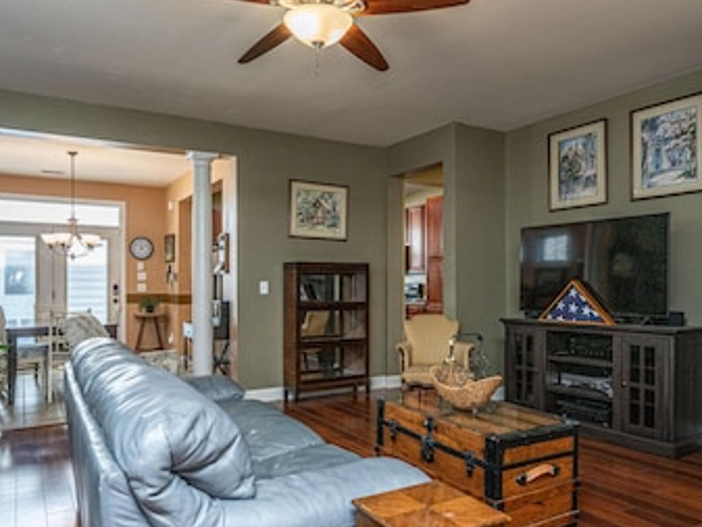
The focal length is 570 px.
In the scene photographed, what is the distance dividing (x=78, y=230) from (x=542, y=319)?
6722mm

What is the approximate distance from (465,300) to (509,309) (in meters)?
0.55

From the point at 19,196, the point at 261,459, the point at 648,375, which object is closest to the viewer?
the point at 261,459

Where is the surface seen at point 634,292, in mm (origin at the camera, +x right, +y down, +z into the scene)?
(2079, 228, 4160)

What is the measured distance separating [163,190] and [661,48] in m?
7.29

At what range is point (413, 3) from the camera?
255cm

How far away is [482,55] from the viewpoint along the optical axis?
3.84 m

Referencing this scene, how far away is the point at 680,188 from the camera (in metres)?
4.24

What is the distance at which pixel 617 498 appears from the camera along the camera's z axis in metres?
2.89

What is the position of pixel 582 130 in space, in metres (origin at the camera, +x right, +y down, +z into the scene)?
(1.97, -1.12, 4.95)

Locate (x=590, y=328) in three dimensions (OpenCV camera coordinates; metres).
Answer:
(1.75, 0.48, 4.11)

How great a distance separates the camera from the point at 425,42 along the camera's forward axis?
3.64m

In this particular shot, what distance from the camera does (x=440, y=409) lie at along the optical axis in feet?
8.71

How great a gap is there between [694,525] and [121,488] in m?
2.59

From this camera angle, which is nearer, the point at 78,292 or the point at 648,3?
the point at 648,3

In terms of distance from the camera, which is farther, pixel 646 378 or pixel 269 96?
pixel 269 96

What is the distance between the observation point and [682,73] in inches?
166

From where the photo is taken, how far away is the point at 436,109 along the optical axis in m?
5.03

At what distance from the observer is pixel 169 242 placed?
28.9 feet

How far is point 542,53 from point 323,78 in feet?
4.95

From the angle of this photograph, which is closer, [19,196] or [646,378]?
[646,378]

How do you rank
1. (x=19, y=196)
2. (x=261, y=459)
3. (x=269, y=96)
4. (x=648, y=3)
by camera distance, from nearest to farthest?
(x=261, y=459)
(x=648, y=3)
(x=269, y=96)
(x=19, y=196)

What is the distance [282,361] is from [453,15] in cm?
356
